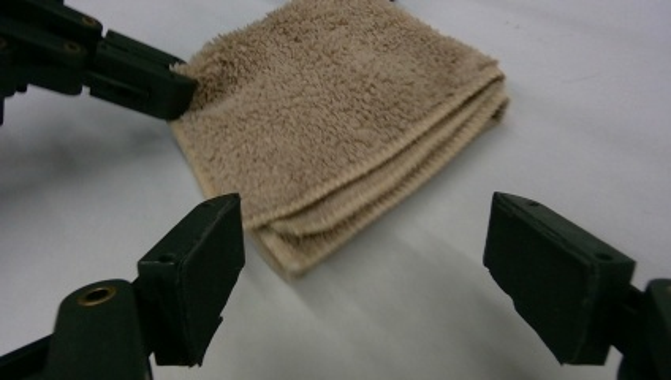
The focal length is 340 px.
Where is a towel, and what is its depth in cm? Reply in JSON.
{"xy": [345, 98], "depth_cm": 15.6}
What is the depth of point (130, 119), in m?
0.199
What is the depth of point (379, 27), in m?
0.175
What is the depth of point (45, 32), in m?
0.134
